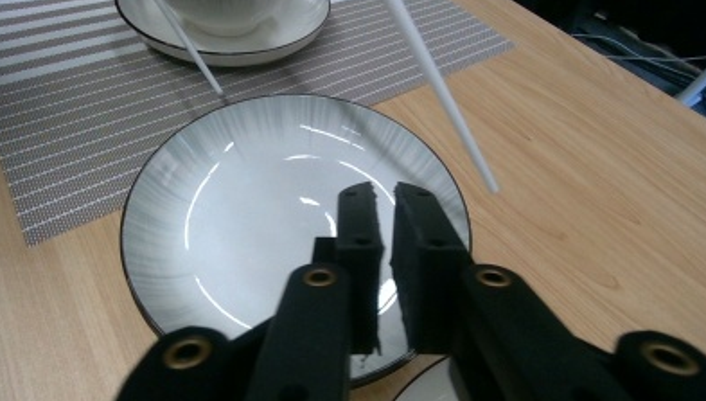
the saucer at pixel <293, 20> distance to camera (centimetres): 36.3
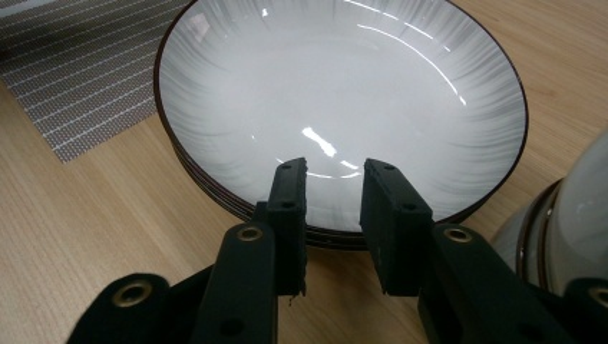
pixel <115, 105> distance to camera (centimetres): 19.1
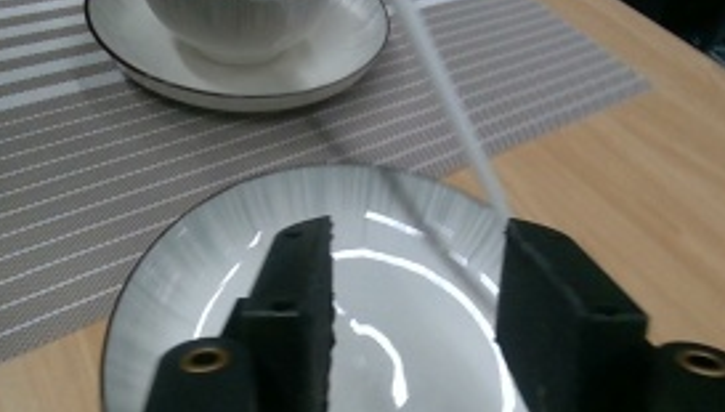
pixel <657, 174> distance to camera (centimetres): 35.5
